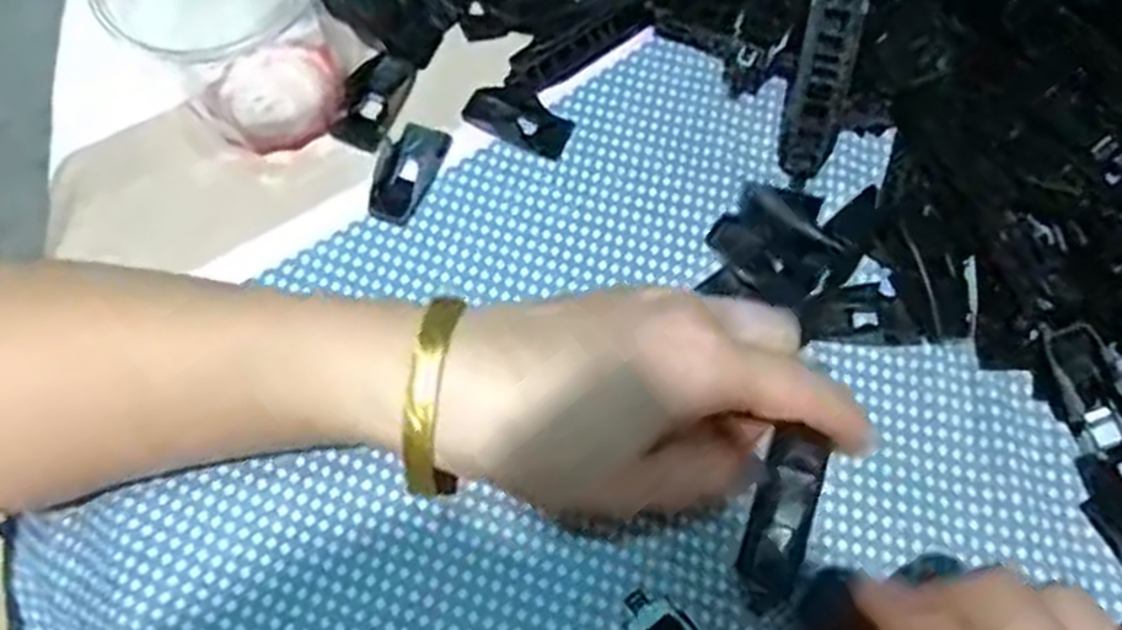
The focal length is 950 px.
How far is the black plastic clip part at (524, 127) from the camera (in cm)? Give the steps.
Edges: (473, 94), (567, 142)
Physical size ≈ 4.1 cm
Size in the image = √((567 - 473)² + (142 - 94)²) = 106 px
Depth = focal length · physical size / size in the image = 950 · 4.1 / 106 = 36.7 cm
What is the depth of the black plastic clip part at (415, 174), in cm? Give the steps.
Edges: (426, 126), (382, 221)
Physical size ≈ 3.9 cm
Size in the image = √((426 - 382)² + (221 - 126)²) = 105 px
Depth = focal length · physical size / size in the image = 950 · 3.9 / 105 = 35.3 cm
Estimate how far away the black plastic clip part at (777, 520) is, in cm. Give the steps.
Edges: (805, 429), (754, 612)
Physical size ≈ 6.0 cm
Size in the image = √((805 - 754)² + (612 - 429)²) = 190 px
Depth = focal length · physical size / size in the image = 950 · 6.0 / 190 = 30.0 cm
